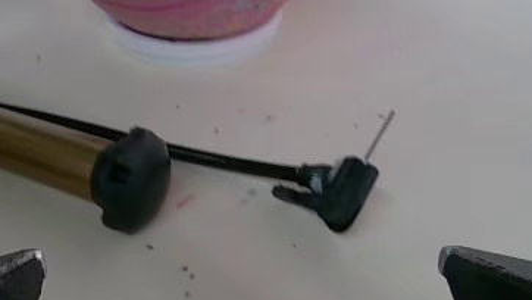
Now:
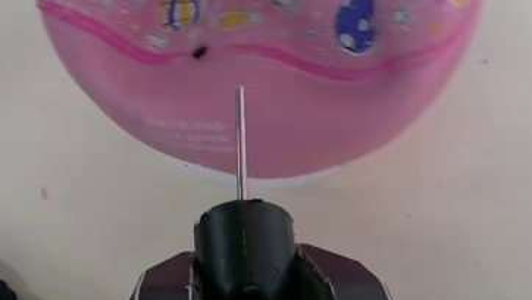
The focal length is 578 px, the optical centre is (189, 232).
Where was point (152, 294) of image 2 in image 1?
on the gripper
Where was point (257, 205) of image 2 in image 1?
on the gripper
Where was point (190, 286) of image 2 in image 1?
on the gripper
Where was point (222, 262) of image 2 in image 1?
on the gripper
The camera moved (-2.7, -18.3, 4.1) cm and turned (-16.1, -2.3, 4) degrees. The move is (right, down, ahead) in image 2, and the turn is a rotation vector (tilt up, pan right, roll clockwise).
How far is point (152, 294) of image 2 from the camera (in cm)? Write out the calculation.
Same point in image 1: it moves with the camera, so can't triangulate
Depth ~ 8.1 cm
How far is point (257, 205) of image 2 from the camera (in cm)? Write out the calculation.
Same point in image 1: it moves with the camera, so can't triangulate
Depth ~ 9.5 cm
